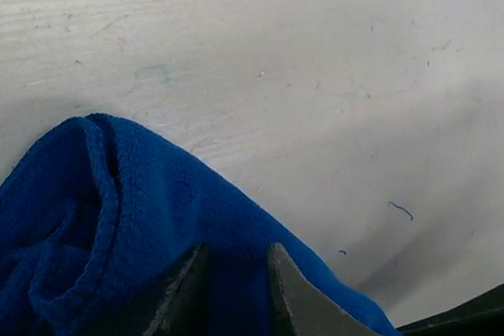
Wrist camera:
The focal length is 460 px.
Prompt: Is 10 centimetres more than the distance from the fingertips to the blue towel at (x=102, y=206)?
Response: Yes.

